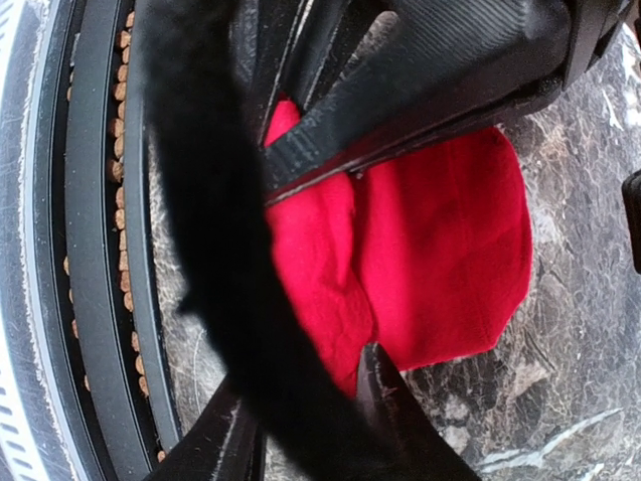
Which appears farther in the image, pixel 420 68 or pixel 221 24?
pixel 221 24

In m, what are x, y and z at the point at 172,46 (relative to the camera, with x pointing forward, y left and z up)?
(0.106, 0.054, 0.072)

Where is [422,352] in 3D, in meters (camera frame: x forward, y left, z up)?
(0.096, -0.030, -0.033)

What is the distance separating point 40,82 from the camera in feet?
0.35

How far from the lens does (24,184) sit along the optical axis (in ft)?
0.34

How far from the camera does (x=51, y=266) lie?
0.11 m

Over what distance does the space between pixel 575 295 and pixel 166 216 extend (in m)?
0.14

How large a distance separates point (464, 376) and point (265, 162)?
91 mm

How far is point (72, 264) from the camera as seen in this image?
107 millimetres

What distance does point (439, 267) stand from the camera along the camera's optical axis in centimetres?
9.6

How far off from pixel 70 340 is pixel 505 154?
17.1 centimetres

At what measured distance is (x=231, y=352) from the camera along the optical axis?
10.5cm

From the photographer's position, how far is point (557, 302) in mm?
100

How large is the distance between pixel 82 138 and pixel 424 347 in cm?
14.2

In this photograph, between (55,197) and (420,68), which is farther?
(55,197)

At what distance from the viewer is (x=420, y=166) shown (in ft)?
0.32

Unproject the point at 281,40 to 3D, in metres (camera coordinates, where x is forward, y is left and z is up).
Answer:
(0.062, 0.008, 0.041)

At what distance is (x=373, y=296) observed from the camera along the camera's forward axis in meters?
0.10

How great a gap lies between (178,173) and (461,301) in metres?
0.10

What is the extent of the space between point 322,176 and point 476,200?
0.05m

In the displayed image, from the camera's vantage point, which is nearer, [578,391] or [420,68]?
[420,68]
